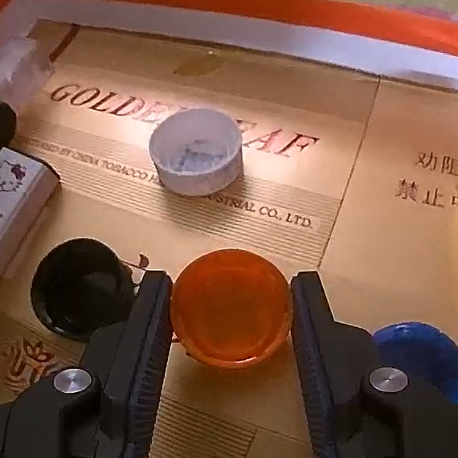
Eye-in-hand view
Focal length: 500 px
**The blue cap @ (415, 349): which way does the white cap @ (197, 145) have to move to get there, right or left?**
right

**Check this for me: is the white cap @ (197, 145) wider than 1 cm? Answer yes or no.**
yes

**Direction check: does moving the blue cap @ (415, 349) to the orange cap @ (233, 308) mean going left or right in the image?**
left

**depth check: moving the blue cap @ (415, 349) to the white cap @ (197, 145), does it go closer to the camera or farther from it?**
farther

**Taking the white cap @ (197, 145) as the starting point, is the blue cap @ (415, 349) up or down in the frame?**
down

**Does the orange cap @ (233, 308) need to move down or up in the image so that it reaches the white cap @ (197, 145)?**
up

